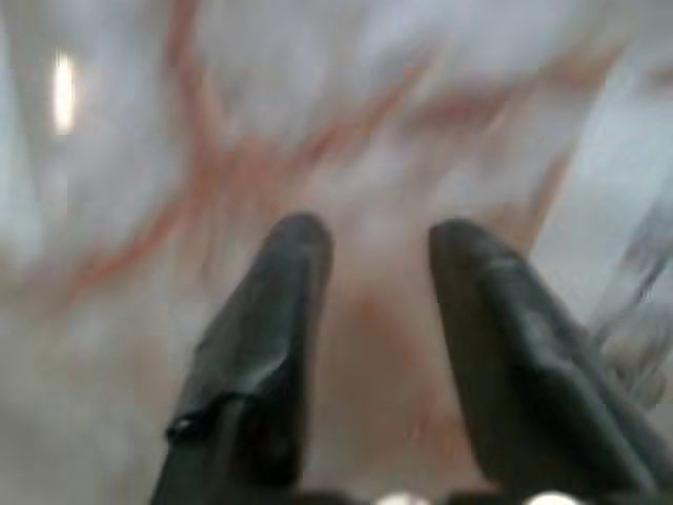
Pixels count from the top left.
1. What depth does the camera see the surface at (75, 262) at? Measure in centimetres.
16.2
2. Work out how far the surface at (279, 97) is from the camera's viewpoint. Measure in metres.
0.135
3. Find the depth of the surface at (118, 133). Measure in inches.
5.6
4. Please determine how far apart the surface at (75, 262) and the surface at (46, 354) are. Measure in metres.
0.050
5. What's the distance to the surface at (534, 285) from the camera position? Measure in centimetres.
6.6
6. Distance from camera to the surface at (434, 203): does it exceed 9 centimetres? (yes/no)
Yes
